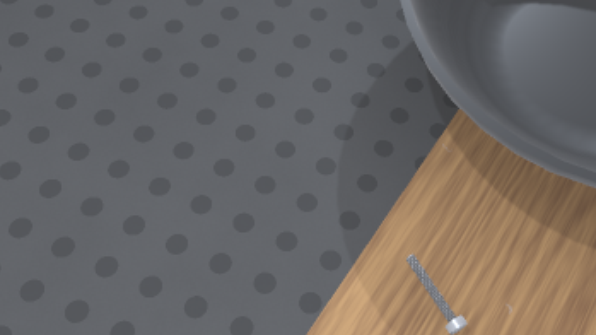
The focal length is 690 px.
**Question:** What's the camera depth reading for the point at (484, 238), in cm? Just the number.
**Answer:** 20

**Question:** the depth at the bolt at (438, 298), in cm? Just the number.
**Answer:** 19

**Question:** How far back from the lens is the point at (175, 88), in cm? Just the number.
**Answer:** 23

